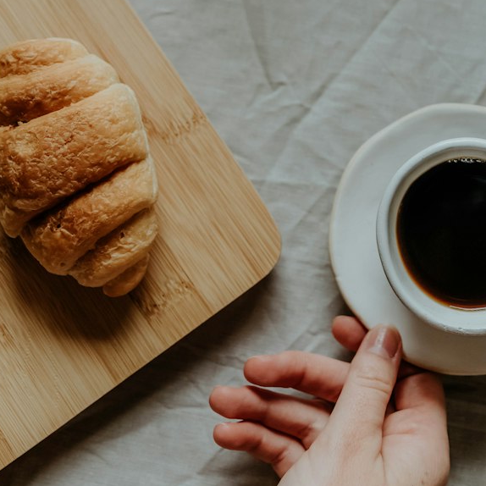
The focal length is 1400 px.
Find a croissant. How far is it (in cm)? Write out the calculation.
Position in the image: (71, 164)
Edge pixels: (28, 40), (117, 294)
Size in pixels = sqrt((117 - 28)**2 + (294 - 40)**2) = 269 px
Physical size ~ 11.9 cm
Depth = focal length * physical size / size in pixels = 1400 * 11.9 / 269 = 61.9 cm
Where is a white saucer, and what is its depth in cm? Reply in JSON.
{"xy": [364, 246], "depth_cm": 66.0}
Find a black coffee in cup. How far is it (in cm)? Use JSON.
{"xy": [471, 234], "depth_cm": 64.4}
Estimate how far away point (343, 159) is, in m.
0.681
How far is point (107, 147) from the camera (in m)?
0.612
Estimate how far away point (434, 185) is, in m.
0.645
